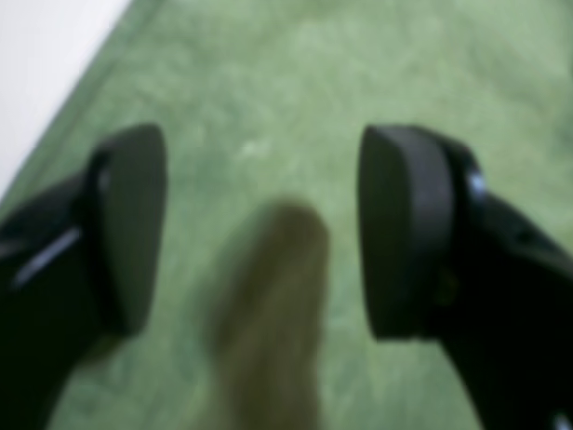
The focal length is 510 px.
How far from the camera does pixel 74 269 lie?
0.082 meters

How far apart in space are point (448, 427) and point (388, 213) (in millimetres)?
89

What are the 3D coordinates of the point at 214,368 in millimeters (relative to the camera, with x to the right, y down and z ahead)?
(-19, 39, 131)

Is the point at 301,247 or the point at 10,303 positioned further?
the point at 301,247

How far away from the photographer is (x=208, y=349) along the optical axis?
5.17 inches

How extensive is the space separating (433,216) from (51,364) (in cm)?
6.6

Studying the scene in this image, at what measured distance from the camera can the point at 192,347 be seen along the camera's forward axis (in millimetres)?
130

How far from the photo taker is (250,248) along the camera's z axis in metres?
0.140

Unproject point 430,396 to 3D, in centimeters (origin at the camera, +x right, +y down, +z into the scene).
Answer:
(4.2, 5.2, 15.1)

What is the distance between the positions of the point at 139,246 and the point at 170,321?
37mm

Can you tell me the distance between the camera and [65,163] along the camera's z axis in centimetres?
12.0

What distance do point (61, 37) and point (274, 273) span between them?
0.083m

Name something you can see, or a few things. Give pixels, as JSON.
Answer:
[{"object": "shirt", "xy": [407, 34]}]

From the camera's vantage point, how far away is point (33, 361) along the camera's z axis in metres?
0.075

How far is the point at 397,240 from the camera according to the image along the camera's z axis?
3.59 inches

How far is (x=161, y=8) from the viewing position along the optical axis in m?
0.136

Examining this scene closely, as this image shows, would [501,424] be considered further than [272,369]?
No

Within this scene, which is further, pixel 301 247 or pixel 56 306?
pixel 301 247
